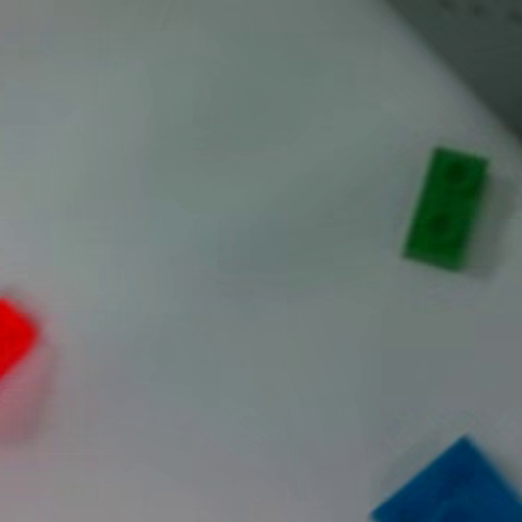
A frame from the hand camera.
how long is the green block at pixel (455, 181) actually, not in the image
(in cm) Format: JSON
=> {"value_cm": 3.2}
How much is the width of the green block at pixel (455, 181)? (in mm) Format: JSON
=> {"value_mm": 15}
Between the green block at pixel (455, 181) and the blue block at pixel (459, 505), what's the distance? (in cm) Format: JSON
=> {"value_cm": 8.7}
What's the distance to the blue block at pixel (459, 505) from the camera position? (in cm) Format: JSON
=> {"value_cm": 22.9}
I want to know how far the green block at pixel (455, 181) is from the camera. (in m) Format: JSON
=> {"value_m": 0.253}
